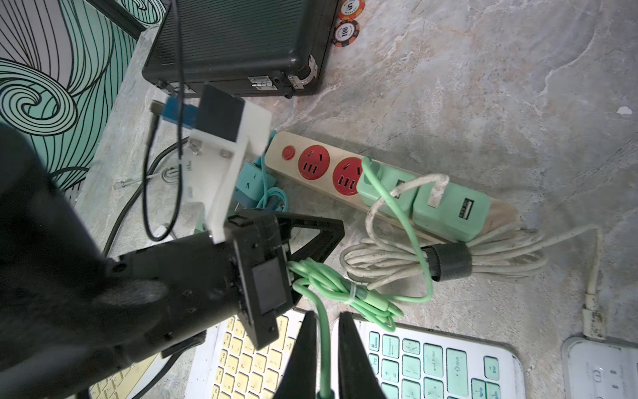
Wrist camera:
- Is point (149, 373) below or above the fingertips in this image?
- below
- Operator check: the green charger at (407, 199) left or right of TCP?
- right
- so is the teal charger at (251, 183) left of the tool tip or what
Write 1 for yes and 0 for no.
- 1
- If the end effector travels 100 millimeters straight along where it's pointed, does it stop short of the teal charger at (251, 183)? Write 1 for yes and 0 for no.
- 1
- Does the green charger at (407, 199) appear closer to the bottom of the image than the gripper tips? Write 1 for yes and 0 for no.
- 0
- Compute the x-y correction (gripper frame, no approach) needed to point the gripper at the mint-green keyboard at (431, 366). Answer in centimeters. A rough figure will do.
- right 9 centimeters; down 11 centimeters
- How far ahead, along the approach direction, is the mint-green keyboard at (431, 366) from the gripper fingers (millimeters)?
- 45 millimeters
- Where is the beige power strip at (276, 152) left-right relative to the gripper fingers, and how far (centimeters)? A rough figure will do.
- left 6 centimeters
